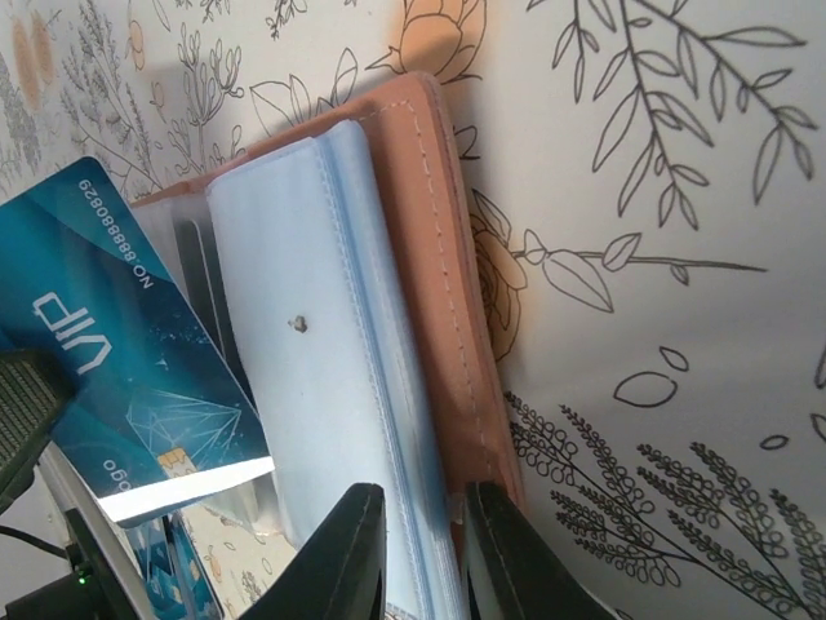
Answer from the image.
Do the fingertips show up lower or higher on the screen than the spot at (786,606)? The fingertips are higher in the picture.
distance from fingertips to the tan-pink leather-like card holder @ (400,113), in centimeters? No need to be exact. Measured at the fingertips, my distance to the tan-pink leather-like card holder @ (400,113) is 7 centimeters.
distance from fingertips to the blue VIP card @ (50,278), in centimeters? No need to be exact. Measured at the fingertips, my distance to the blue VIP card @ (50,278) is 11 centimeters.
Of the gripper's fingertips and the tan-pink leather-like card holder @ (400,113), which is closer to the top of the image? The tan-pink leather-like card holder @ (400,113) is nearer the top of the image than the gripper's fingertips.
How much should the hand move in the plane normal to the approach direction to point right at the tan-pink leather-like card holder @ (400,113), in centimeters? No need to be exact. To line the gripper up with the tan-pink leather-like card holder @ (400,113) in its own frame, it should move 1 centimeter left and 6 centimeters up.
